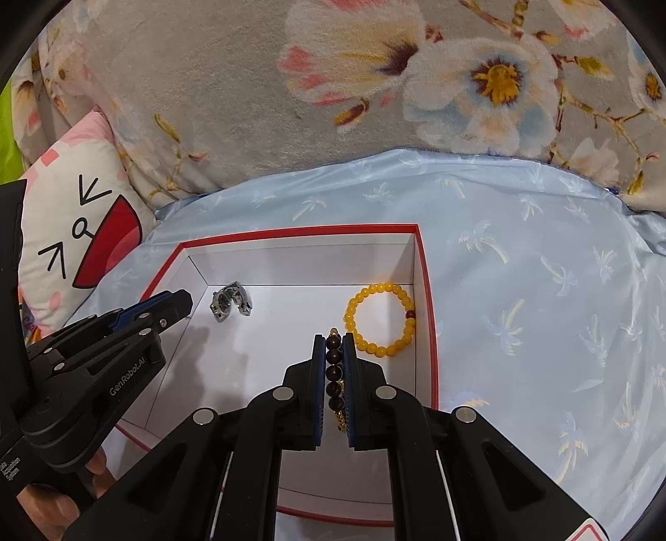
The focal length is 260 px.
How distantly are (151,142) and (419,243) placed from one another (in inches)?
18.92

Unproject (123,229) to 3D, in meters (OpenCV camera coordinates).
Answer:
(-0.401, -0.095, 0.360)

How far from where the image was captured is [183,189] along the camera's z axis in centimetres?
42.9

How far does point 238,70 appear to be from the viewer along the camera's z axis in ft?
0.77

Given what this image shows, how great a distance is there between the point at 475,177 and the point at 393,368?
261 mm

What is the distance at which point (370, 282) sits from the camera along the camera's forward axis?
0.23 meters

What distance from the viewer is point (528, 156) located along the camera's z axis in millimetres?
270

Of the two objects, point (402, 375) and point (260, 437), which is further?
point (402, 375)

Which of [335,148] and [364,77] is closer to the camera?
[364,77]

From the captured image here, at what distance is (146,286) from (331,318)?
283 mm

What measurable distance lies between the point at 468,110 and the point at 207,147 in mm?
389

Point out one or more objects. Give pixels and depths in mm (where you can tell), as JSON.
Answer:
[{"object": "dark bead bracelet", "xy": [334, 370]}, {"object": "silver watch", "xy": [230, 296], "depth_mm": 246}, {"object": "yellow bead bracelet", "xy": [381, 318]}]

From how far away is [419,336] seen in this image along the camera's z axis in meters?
0.16

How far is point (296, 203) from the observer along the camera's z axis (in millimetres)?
320

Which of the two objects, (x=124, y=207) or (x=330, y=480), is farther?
(x=124, y=207)

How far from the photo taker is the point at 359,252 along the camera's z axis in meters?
0.21

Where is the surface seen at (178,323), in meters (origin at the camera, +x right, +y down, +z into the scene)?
(-0.164, 0.046, 0.232)

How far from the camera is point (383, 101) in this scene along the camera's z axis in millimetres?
264
